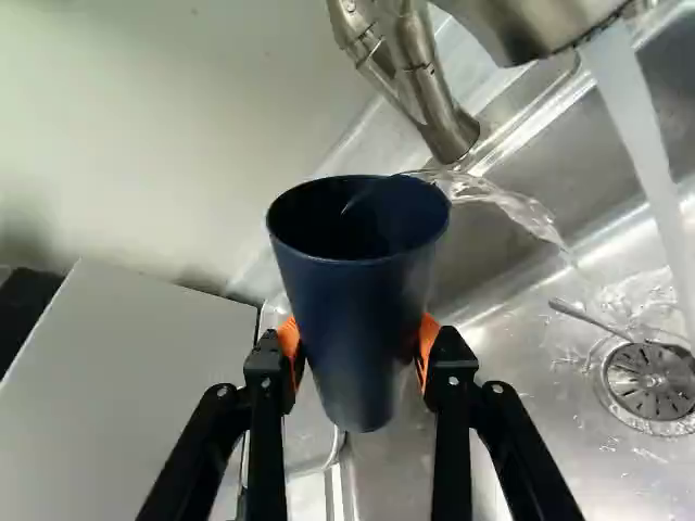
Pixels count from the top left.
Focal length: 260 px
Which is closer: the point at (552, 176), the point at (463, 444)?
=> The point at (463, 444)
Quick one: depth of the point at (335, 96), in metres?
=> 0.350 metres
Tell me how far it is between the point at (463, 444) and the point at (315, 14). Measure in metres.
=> 0.411 metres
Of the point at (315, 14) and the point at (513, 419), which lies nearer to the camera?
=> The point at (513, 419)
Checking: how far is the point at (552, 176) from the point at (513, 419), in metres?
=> 0.300 metres
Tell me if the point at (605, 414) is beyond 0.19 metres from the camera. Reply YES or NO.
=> YES
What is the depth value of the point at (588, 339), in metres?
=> 0.334 metres
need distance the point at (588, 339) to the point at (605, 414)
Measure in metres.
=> 0.088 metres
